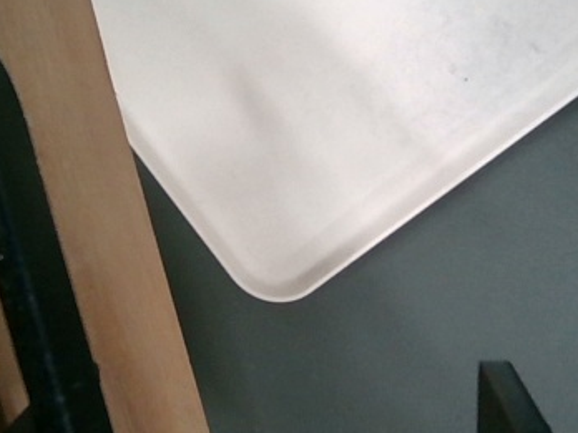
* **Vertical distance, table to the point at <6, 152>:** 268mm
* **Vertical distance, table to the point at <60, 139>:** 201mm
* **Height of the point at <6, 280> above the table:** 273mm
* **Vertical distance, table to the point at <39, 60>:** 199mm
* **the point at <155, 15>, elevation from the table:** 0mm
